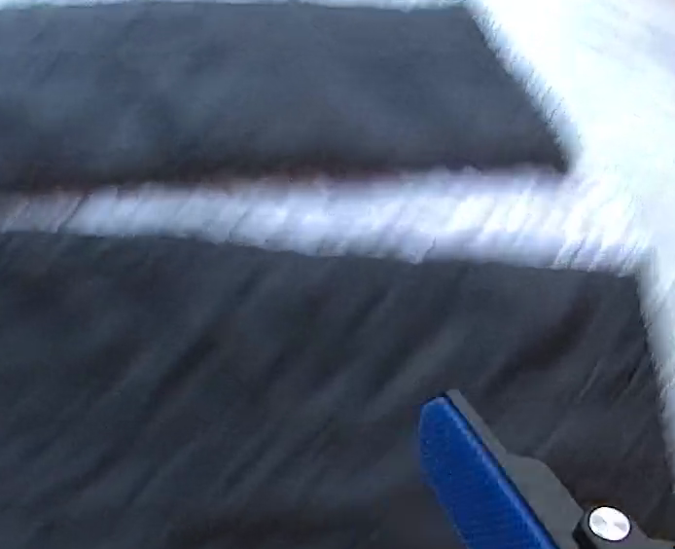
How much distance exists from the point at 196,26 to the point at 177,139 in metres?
0.11

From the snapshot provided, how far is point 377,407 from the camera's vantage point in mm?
274

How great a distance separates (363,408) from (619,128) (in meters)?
0.38

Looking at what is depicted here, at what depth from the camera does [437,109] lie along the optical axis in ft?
1.29

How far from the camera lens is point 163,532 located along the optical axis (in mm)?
227

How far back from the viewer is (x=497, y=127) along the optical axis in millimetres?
402

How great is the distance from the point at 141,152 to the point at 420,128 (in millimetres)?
178

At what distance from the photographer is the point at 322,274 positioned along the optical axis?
305mm

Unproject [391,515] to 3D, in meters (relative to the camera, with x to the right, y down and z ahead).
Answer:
(0.028, 0.105, 0.249)

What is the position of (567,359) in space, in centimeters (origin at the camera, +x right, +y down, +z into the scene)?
(13.2, 4.8, 31.9)

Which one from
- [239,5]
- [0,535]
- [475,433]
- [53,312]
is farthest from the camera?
[239,5]

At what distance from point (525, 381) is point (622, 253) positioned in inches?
6.23

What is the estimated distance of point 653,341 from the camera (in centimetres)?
34.6

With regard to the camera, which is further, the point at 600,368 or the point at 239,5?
the point at 239,5

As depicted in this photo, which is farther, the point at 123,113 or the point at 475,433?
the point at 123,113

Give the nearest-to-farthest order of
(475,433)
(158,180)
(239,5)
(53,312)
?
(475,433) < (53,312) < (158,180) < (239,5)

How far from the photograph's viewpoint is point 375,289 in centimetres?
30.7

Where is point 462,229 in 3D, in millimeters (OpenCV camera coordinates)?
(76, -26, 357)

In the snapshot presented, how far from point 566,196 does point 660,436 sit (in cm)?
18.0

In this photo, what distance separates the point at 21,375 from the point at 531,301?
0.27 m

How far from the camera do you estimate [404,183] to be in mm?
360

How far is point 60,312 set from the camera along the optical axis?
257 millimetres

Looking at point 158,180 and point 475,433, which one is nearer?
point 475,433
